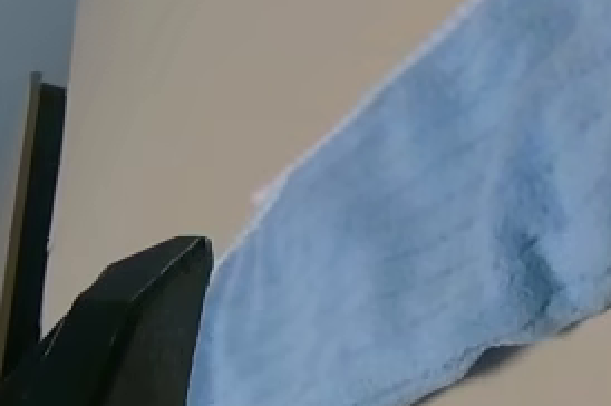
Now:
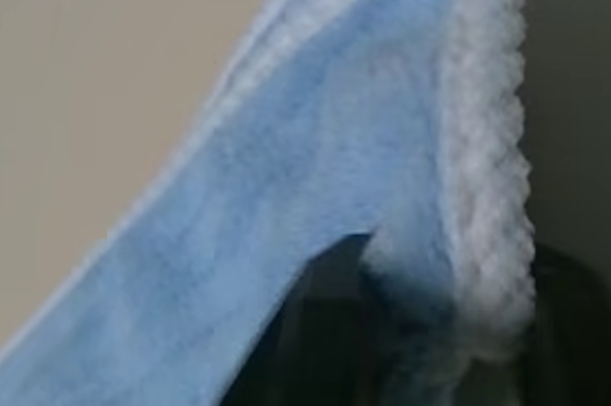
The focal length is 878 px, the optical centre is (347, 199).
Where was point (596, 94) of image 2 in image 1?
out of view
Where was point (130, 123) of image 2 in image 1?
out of view
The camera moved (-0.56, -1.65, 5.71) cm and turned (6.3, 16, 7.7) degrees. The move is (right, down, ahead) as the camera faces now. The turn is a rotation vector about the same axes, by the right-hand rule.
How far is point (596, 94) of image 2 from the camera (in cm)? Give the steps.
Same point in image 1: out of view, so can't triangulate
Estimated depth ~ 13.5 cm
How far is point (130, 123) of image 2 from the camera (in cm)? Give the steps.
Same point in image 1: out of view, so can't triangulate
Estimated depth ~ 25.6 cm
